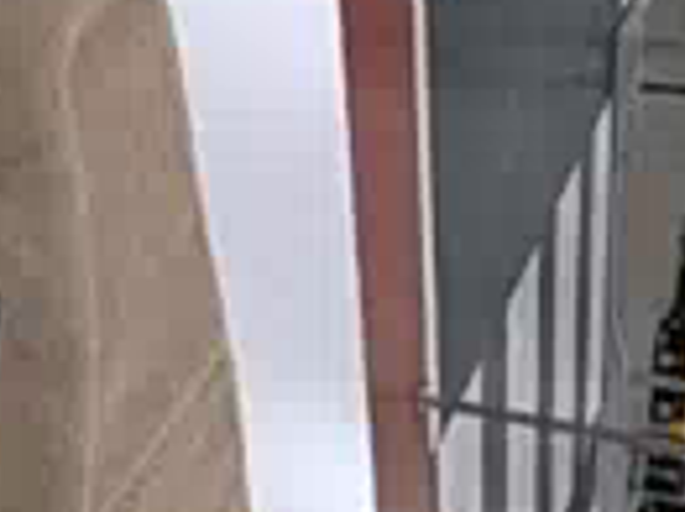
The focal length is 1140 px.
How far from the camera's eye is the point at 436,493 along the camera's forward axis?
4.157 meters

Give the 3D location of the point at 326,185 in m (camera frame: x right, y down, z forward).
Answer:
(-0.008, -0.042, 0.665)

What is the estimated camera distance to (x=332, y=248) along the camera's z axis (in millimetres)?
686

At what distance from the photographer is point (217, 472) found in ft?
1.862

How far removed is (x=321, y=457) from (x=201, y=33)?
310mm

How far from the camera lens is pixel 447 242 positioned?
12.818ft

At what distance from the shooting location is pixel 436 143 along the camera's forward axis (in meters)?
3.643

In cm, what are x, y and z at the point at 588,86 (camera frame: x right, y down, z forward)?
(130.8, -90.4, 589.8)

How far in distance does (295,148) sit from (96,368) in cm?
22.9

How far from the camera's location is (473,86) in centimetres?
393.6

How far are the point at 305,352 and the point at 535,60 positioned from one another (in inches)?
168.16

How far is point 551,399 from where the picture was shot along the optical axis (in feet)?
19.269

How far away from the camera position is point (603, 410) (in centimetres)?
747.7

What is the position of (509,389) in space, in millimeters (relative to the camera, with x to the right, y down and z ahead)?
(743, 576, 5053)

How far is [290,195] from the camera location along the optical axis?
24.58 inches
